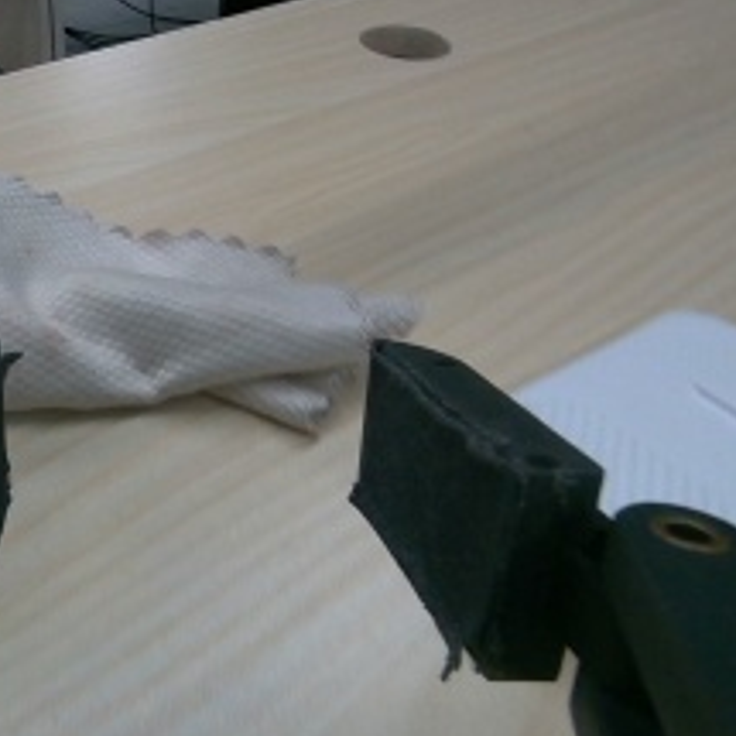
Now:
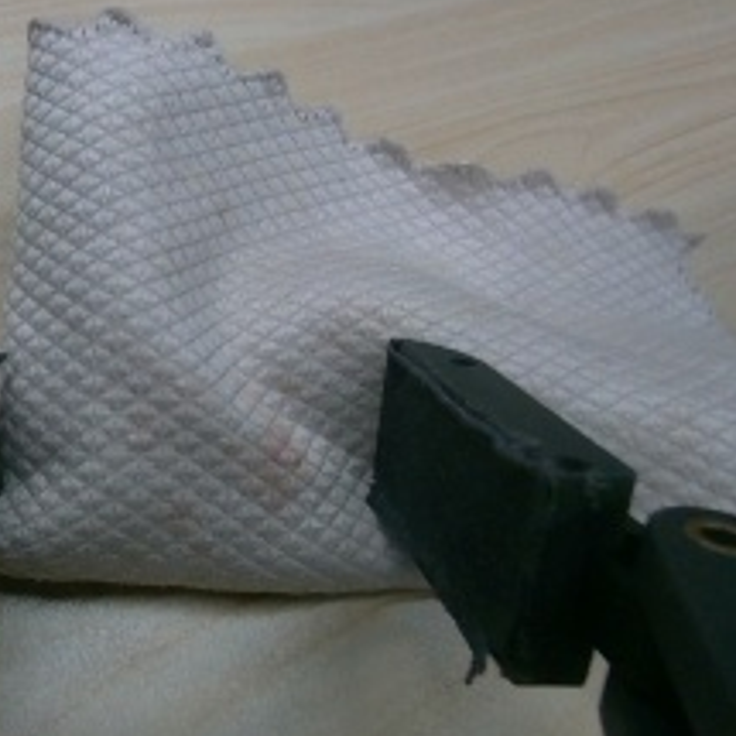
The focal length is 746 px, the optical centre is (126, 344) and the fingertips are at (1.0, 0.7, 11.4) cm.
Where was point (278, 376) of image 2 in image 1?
[56, 313]
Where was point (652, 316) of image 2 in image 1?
[267, 284]
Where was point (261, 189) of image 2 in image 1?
[50, 246]
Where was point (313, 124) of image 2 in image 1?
[77, 218]
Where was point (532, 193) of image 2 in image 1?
[195, 241]
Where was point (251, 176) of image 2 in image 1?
[44, 239]
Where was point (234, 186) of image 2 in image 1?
[35, 243]
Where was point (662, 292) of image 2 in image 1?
[273, 278]
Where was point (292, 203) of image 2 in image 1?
[67, 252]
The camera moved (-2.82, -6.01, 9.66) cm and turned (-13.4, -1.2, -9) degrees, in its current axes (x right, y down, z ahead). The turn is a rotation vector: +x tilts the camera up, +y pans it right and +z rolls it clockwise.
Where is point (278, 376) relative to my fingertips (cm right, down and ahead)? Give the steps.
In image 1: (56, 313)
Lens distortion: small
With the camera's turn undone = (56, 313) rotated by (13.4, 1.2, 9) degrees = (89, 124)
Shift in y = 124 - 376 = -252 px
Pixels from centre = 124 - 344 = -220 px
Depth = (focal length · move down - pixels from centre · move ahead) / shift = (746 · (-6.01) - (-220) · 9.66) / (-252) = (-4483.46 - (-2125.2)) / (-252) = -2358.26 / (-252) = 9.4 cm
Right of the camera = (x - centre x) · depth / focal length = (278 - 126) · 9.4 / 746 = 1.9 cm
Down from the camera = (y - centre y) · depth / focal length = (376 - 344) · 9.4 / 746 = 0.4 cm
Offset = (right, down, depth) - fingertips = (1.9, 0.4, 9.4) - (1.0, 0.7, 11.4) = (0.9, -0.3, -2.0) cm
Between the fingers? yes
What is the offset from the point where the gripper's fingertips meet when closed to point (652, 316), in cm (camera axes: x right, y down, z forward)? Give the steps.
In image 1: (267, 284)
Lens distortion: small
With the camera's turn undone = (267, 284) rotated by (13.4, 1.2, 9) degrees = (312, 128)
Shift in x = 312 - 652 = -340 px
Pixels from centre = 312 - 126 = 186 px
Depth = (focal length · move right - pixels from centre · move ahead) / shift = (746 · (-2.82) - 186 · 9.66) / (-340) = (-2103.72 - 1796.76) / (-340) = -3900.48 / (-340) = 11.5 cm
Right of the camera = (x - centre x) · depth / focal length = (652 - 126) · 11.5 / 746 = 8.1 cm
Down from the camera = (y - centre y) · depth / focal length = (316 - 344) · 11.5 / 746 = -0.4 cm
Offset = (right, down, depth) - fingertips = (8.1, -0.4, 11.5) - (1.0, 0.7, 11.4) = (7.1, -1.1, 0.1) cm
Between the fingers? no
